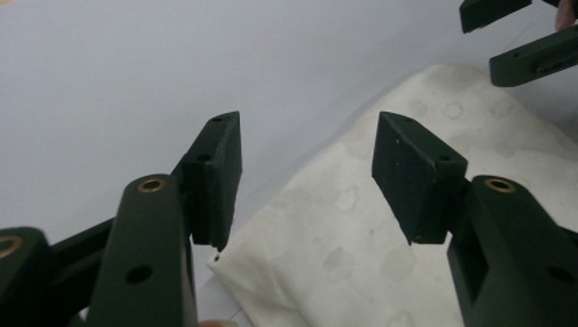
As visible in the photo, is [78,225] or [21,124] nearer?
[78,225]

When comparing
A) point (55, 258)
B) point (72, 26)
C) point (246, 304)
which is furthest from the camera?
point (72, 26)

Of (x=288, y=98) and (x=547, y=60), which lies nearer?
(x=547, y=60)

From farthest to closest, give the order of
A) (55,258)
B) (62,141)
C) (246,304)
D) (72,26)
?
(72,26), (62,141), (246,304), (55,258)

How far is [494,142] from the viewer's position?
22.0cm

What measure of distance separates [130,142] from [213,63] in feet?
0.293

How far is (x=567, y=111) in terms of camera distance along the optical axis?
0.255 meters

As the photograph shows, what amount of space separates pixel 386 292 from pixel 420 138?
0.102m

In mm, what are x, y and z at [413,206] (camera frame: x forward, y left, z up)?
(87, -37, -13)

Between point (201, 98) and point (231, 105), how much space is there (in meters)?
0.022

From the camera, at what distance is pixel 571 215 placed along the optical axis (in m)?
0.193

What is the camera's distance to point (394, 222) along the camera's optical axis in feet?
0.553

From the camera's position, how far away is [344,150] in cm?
18.7

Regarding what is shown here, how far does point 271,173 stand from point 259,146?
2.2cm

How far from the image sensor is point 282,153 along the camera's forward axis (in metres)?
0.199

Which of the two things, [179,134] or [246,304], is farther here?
[179,134]

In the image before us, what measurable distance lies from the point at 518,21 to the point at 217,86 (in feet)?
1.103

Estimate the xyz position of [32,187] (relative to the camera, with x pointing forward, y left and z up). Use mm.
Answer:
(166, 145, -14)

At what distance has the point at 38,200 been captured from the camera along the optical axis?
163 millimetres

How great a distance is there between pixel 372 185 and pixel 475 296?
0.113m

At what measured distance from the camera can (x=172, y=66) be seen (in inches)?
8.89

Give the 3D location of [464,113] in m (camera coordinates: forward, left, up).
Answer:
(0.230, -0.138, 0.039)

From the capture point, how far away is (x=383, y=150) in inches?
4.19
